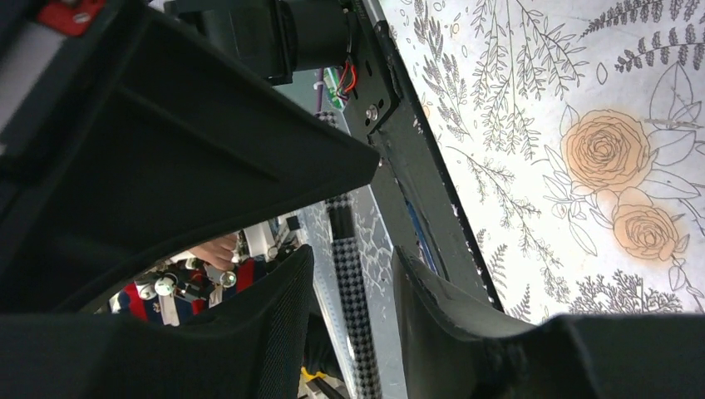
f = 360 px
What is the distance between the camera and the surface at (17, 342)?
0.032 metres

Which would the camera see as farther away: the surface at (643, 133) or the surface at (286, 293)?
The surface at (643, 133)

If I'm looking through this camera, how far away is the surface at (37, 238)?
0.077 metres

